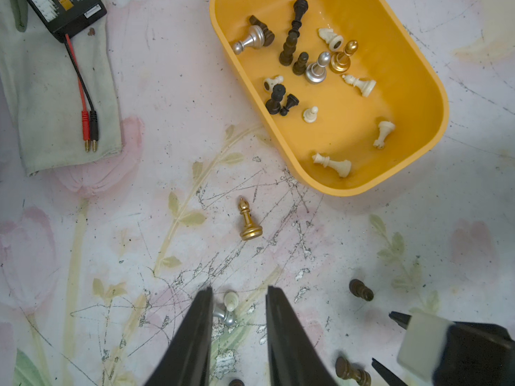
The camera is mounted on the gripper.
in gripper-cam coordinates, is the storage box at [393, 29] an up move or a down move? Tell me briefly. -> Needs to go up.
Give the straight-line distance between the gold bishop and the tool tip. Tell me briefly. -> 16 centimeters in a straight line.
By how much, and which way, is the storage box off to the side of the gripper? Tell me briefly. -> Close to 15 centimeters right.
Robot, how far forward along the tool axis is the storage box from your fingertips? Tell me briefly. -> Approximately 21 centimeters.
